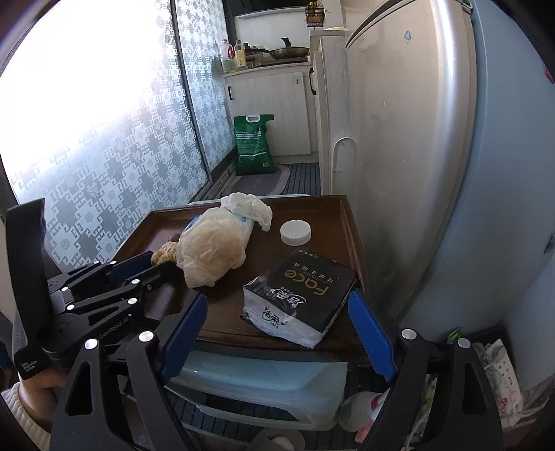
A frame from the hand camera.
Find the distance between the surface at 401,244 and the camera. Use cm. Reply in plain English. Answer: The camera sees the surface at 401,244 at a depth of 19.5 centimeters.
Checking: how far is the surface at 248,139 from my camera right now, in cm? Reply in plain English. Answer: Relative to the camera, the surface at 248,139 sits at a depth of 130.4 centimeters.
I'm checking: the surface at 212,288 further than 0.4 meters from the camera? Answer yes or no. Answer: No.
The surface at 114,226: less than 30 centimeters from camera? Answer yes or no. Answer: No.
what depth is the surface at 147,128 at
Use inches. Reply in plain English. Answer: From where the picture was taken, the surface at 147,128 is about 24.2 inches away.
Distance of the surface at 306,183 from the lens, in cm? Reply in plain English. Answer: From where the picture was taken, the surface at 306,183 is about 122.9 centimeters away.
